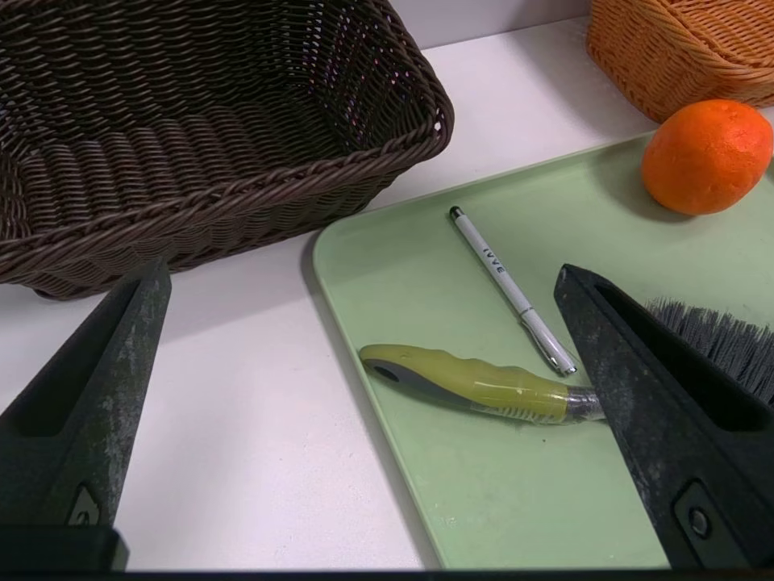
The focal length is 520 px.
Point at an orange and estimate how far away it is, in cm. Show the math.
Location: (710, 148)
Endpoints: (669, 117), (745, 194)
Size in pixels = sqrt((745 - 669)^2 + (194 - 117)^2) = 108 px
Actual size: about 7.1 cm
Distance from the camera = focal length * actual size / size in pixels = 520 * 7.1 / 108 = 34.2 cm
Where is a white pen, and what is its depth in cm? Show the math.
Location: (559, 360)
Endpoints: (450, 210), (570, 373)
Size in pixels = sqrt((570 - 450)^2 + (373 - 210)^2) = 202 px
Actual size: about 13.6 cm
Distance from the camera = focal length * actual size / size in pixels = 520 * 13.6 / 202 = 35.0 cm
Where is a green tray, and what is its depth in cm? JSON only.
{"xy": [520, 486], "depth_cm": 28.8}
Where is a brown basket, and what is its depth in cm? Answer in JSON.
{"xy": [108, 134], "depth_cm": 39.5}
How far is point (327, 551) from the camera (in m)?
0.270
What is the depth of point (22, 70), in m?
0.343
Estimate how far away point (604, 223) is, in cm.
38.1
